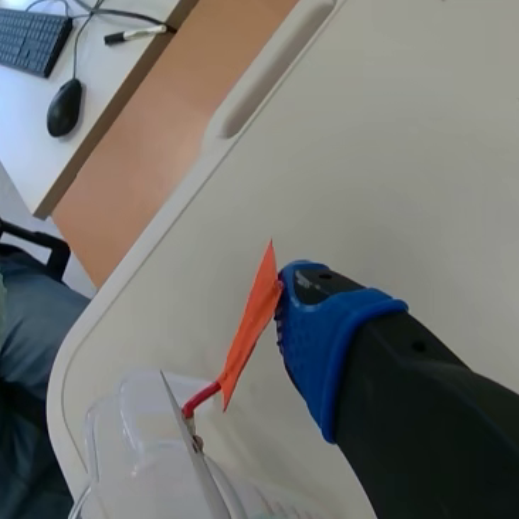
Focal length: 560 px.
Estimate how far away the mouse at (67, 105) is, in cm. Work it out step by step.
Real size ≈ 9.9 cm
Edge pixels: (52, 135), (80, 81)
Size in the image = √((80 − 52)² + (135 − 81)²) = 61 px
Distance = focal length × real size ÷ size in the image = 560 × 9.9 ÷ 61 = 90.9 cm
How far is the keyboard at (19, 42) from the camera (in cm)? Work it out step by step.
Real size ≈ 11.8 cm
Edge pixels: (11, 67), (29, 12)
Size in the image = √((29 − 11)² + (67 − 12)²) = 58 px
Distance = focal length × real size ÷ size in the image = 560 × 11.8 ÷ 58 = 113.9 cm
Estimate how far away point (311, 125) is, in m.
0.299
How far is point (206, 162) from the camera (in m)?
0.341
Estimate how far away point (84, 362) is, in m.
0.359
